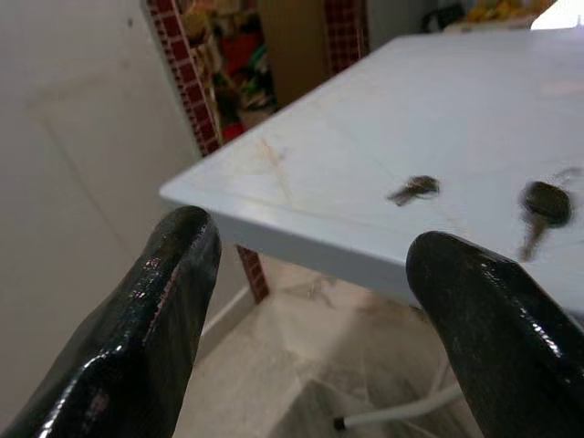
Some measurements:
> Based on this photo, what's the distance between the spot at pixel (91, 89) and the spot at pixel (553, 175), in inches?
33.2 inches
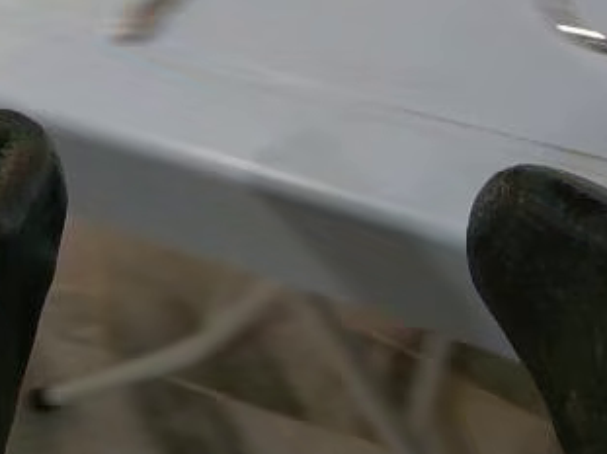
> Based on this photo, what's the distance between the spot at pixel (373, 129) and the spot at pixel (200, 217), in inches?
1.9 inches
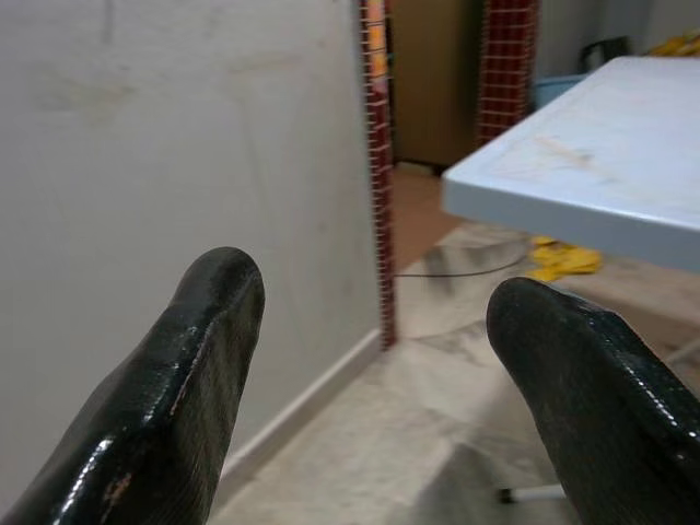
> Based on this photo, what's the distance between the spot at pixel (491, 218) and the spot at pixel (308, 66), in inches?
21.3 inches
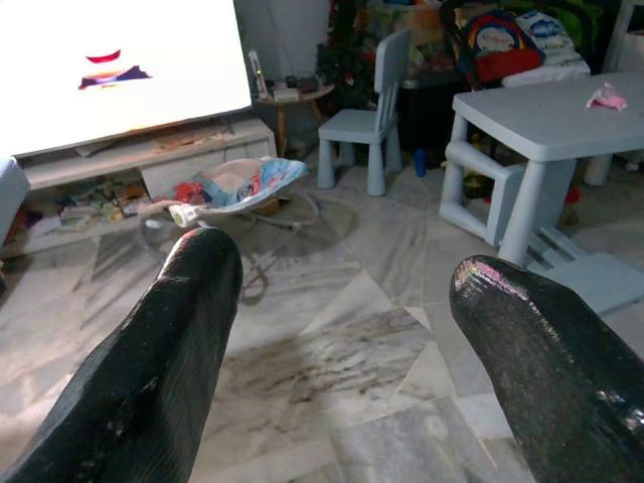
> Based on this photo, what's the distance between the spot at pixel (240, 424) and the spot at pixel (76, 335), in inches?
24.9 inches
